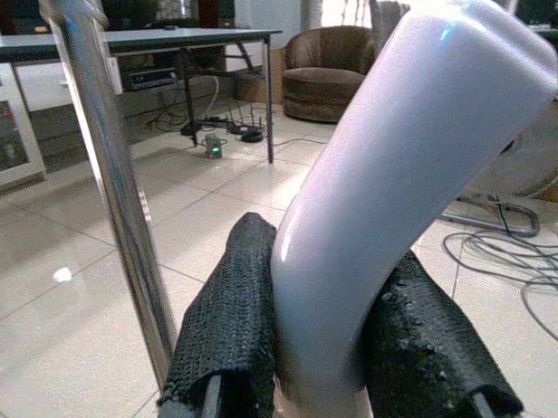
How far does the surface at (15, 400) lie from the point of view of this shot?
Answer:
roughly 74.6cm
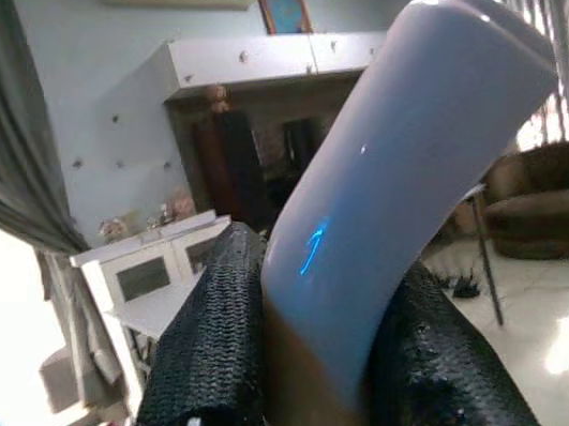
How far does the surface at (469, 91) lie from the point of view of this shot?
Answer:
roughly 6.3cm
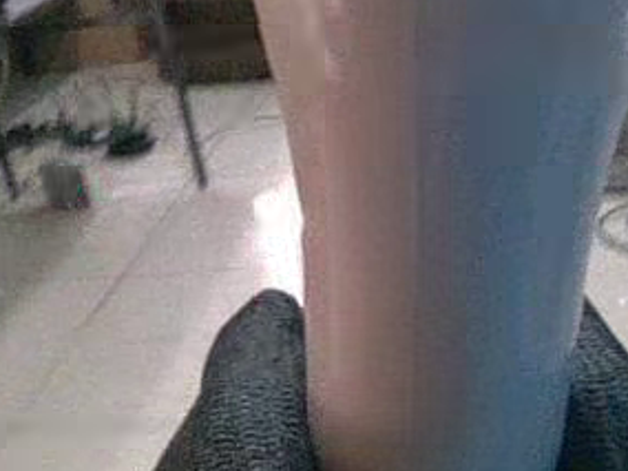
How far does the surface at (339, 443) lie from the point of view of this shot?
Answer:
roughly 6.6cm
